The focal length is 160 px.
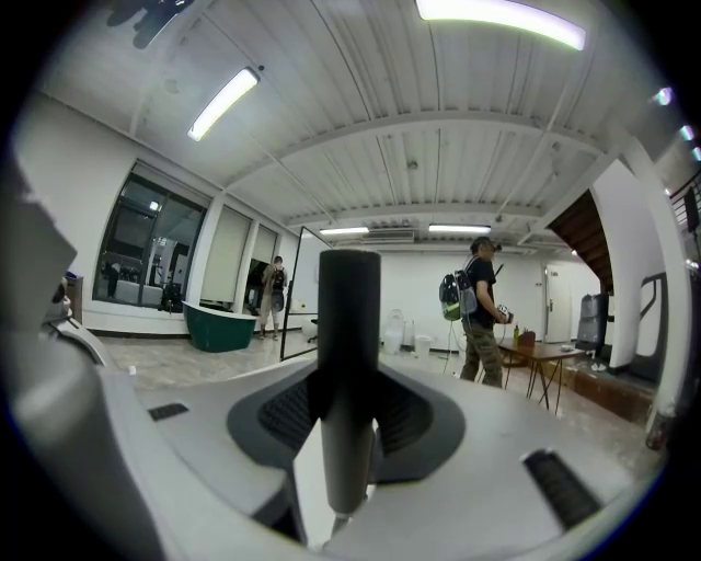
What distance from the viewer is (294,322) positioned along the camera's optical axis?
15.892 feet

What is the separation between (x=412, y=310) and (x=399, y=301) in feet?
1.369

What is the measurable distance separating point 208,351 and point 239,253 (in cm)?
223.3

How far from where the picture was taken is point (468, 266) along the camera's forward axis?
134.1 cm

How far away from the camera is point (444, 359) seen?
3.093 meters

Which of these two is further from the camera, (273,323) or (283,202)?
(273,323)

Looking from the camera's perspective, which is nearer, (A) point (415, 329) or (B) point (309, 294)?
(B) point (309, 294)

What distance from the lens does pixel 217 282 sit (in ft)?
9.544

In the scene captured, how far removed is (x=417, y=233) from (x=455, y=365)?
3.257 meters

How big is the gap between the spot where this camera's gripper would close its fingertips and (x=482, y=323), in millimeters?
1578

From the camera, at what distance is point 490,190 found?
79.36 inches

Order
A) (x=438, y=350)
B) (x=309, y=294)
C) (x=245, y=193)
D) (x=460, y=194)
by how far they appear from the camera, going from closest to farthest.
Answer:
1. (x=309, y=294)
2. (x=460, y=194)
3. (x=245, y=193)
4. (x=438, y=350)

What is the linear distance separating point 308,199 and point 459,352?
4865 millimetres

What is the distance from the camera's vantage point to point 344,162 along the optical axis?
2.156m

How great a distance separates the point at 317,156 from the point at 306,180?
0.644m

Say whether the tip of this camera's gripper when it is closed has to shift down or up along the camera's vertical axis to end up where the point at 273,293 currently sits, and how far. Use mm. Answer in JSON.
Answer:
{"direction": "down", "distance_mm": 285}

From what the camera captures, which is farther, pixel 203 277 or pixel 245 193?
pixel 245 193

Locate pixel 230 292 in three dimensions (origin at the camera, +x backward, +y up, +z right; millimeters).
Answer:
(-3210, -308, -2593)

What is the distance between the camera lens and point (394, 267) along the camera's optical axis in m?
4.511

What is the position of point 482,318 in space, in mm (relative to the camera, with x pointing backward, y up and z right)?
(-1152, -341, 1142)

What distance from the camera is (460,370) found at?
2.394 m

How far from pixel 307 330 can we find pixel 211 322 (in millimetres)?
2721

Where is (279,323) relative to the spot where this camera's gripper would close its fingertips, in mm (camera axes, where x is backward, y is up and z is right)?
(-3986, -1150, -1779)

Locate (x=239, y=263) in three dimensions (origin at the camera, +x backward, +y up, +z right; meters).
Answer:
(-3.384, 0.335, -2.479)

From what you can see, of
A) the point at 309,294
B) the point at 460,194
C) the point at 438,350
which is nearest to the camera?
the point at 309,294

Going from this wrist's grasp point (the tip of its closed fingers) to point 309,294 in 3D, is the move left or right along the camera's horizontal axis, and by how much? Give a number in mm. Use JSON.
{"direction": "left", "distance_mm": 424}

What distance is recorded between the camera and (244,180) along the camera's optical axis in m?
2.309
